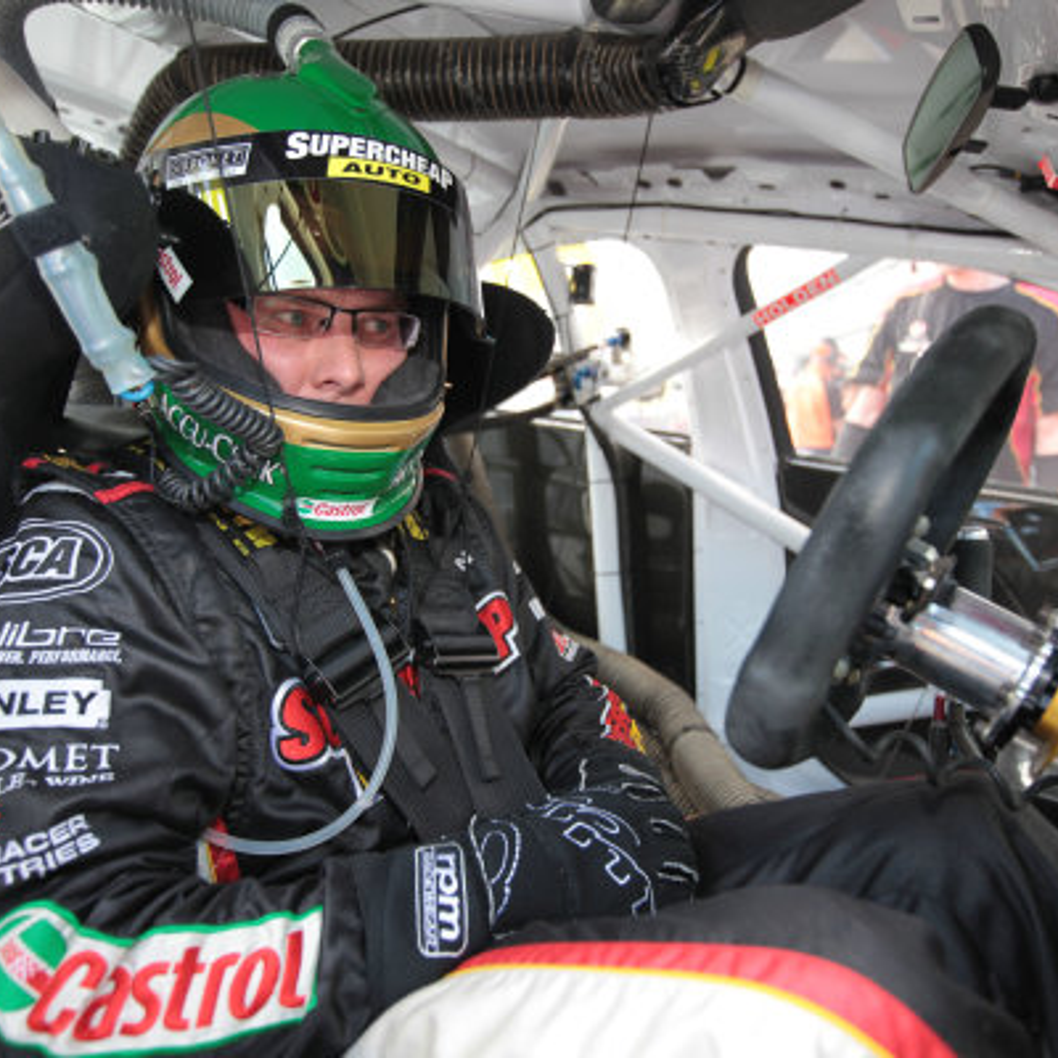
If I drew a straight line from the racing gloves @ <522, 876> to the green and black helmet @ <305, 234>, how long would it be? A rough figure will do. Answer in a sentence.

The 3D distance between the racing gloves @ <522, 876> and the green and black helmet @ <305, 234> comes to 41 centimeters.

